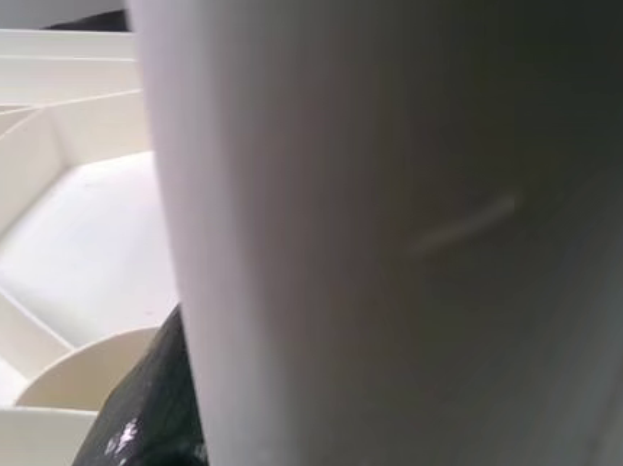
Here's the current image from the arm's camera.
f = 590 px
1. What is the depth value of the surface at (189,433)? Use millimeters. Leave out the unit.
62
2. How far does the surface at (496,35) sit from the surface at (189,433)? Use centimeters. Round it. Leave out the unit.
5
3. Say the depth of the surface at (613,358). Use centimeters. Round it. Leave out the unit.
5
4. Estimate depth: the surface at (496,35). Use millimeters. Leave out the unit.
42
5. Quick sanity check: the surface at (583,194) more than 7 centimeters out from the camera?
Nope
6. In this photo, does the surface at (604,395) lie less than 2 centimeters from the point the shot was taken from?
Nope
